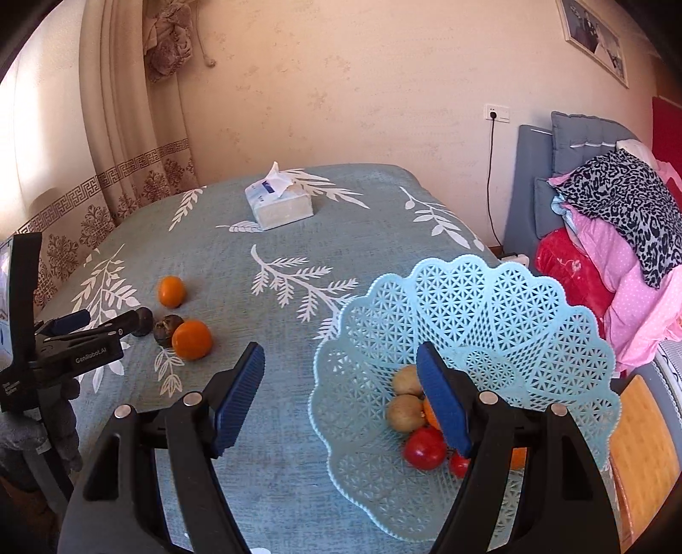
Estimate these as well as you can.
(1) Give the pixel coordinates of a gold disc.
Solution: I don't see the gold disc anywhere in the frame.
